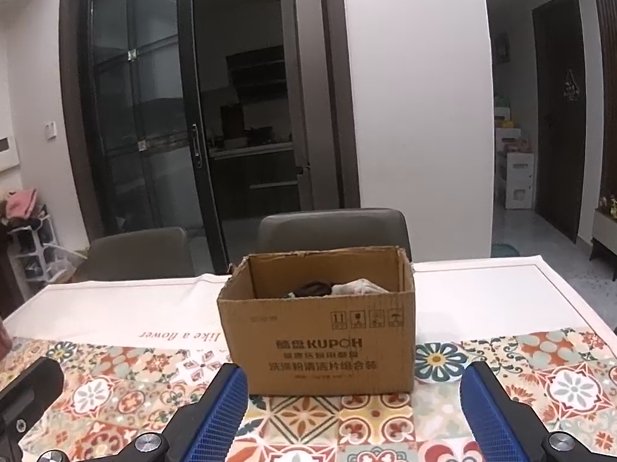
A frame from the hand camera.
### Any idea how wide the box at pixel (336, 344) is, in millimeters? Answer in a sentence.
The physical width of the box at pixel (336, 344) comes out to 227 millimeters.

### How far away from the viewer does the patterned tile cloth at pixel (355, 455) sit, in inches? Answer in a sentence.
The distance between the lens and the patterned tile cloth at pixel (355, 455) is 14.9 inches.

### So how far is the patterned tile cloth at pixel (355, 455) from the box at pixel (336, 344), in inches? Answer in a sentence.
The distance from the patterned tile cloth at pixel (355, 455) to the box at pixel (336, 344) is 5.2 inches.

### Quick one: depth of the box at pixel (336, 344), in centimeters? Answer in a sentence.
The camera sees the box at pixel (336, 344) at a depth of 42.7 centimeters.

